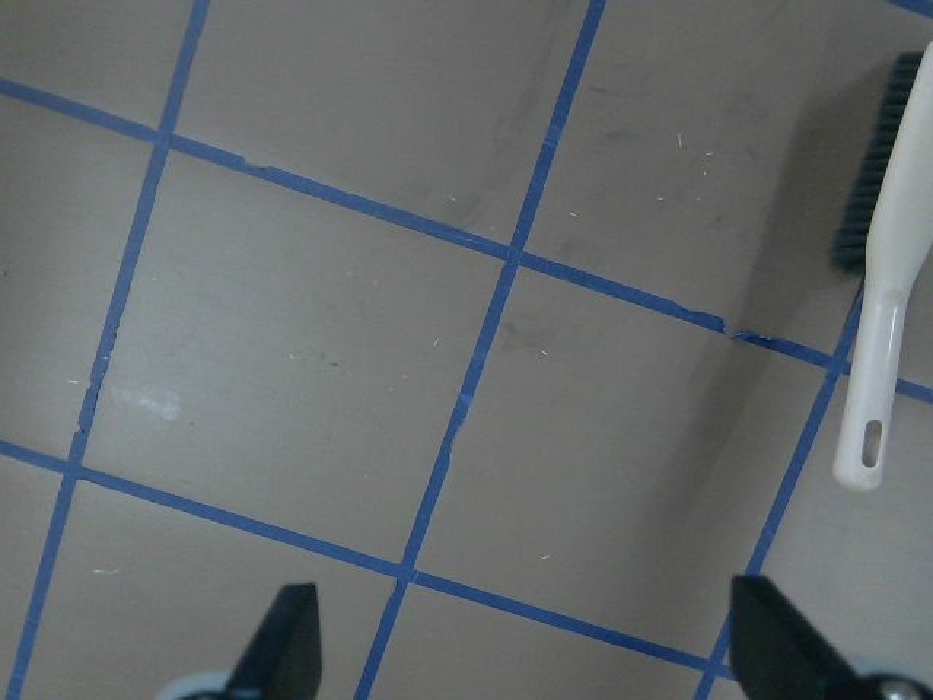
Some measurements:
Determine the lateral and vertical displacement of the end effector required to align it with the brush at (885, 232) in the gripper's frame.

Go 23.4 cm to the right and 10.3 cm up.

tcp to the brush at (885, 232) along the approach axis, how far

25.6 cm along the approach axis.

